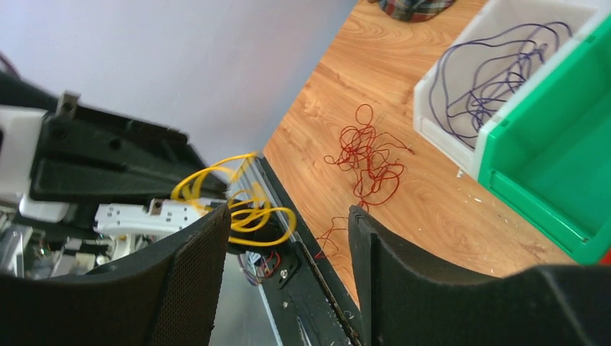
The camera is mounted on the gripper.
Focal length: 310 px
If the hand keeps moving straight where it points, how far until the fingertips are level with the green plastic bin seen at (546, 161), in mm?
About 130 mm
How far does the TCP still need to travel forward to reach the level of the white plastic bin seen at (510, 16), in mm?
About 271 mm
From the jaws, how far left or right is the green plastic bin seen at (546, 161), in mm?
Right by 256 mm
Checking alignment with the white plastic bin seen at (510, 16): does the arm go left or right?
Right
